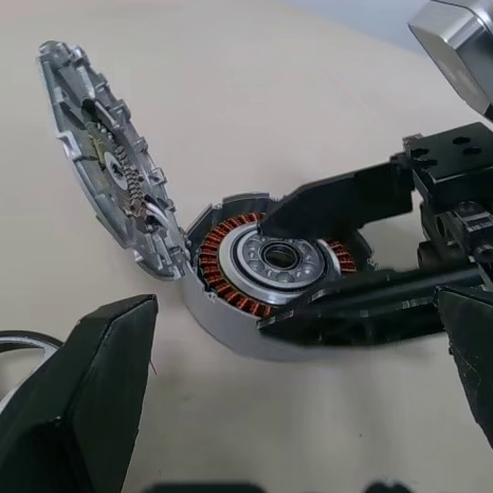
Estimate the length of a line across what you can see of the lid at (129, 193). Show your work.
Real span ≈ 7.8 cm
Edge pixels: (50, 41), (174, 278)
Span in the image = √((174 − 50)² + (278 − 41)²) = 267 px
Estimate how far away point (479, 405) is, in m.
0.086
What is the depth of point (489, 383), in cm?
8.2
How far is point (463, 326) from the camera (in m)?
0.092
